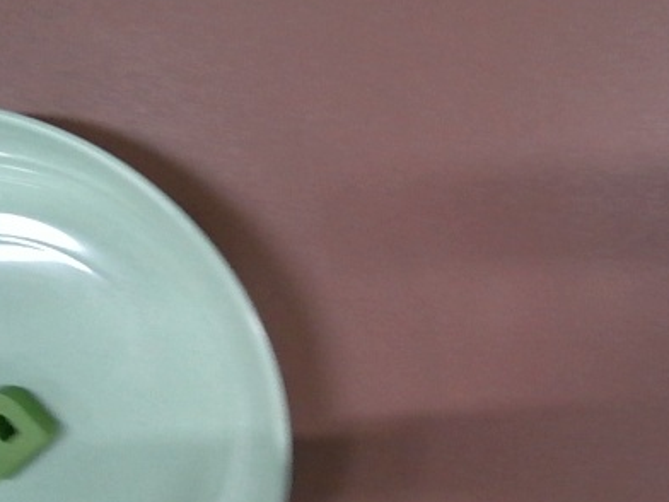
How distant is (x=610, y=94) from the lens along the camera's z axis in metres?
0.206

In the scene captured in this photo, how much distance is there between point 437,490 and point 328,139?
12.5 cm

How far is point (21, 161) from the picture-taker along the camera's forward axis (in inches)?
8.34

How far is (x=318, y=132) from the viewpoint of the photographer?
215mm

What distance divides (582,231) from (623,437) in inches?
2.91

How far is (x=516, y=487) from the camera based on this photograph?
8.69 inches

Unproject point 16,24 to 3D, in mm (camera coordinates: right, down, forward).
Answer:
(-97, -69, 220)

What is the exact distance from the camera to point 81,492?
22.8cm

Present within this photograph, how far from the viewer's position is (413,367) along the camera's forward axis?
21.9 centimetres

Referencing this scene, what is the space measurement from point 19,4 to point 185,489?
0.531ft

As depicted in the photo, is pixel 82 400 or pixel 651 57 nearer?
pixel 651 57

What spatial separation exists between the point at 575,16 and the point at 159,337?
0.166 m

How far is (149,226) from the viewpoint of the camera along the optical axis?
209 mm

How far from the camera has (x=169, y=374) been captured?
22.0cm

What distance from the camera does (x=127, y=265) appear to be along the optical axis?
217 mm

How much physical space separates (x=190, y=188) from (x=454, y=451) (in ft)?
0.408

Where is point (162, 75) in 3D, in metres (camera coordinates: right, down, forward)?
(-0.053, -0.054, 0.218)

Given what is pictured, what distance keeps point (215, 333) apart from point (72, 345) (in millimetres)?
49

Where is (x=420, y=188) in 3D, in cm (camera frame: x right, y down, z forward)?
(2.8, -2.0, 21.4)
